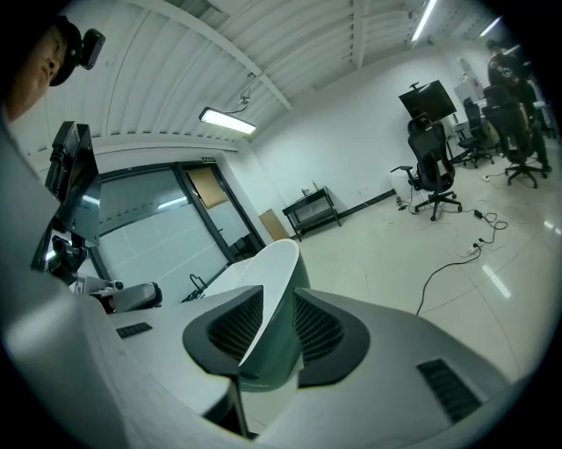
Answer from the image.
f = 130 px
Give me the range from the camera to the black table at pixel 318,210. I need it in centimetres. around 296 cm
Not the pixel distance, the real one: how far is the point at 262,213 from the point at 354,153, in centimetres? around 233 cm
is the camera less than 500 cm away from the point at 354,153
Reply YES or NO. YES
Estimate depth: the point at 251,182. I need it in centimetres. around 303 cm
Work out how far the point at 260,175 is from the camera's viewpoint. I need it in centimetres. around 306 cm
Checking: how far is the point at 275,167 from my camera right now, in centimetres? around 305 cm
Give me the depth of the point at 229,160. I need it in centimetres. around 267 cm
